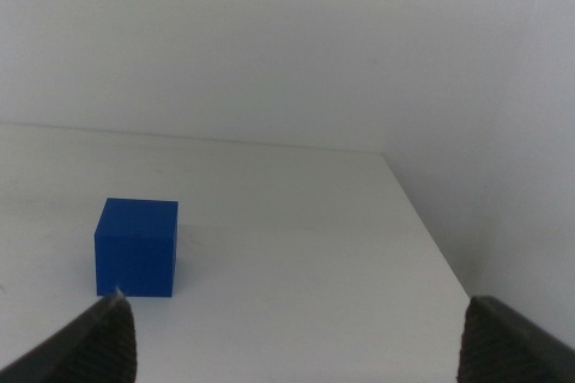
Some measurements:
**L/R offset to the blue cube from the tips in centimeters? Just the number. Use signs: + is right.**
-9.7

**Forward distance along the gripper's axis, fingertips to the blue cube in centimeters? Just the number.**
22.6

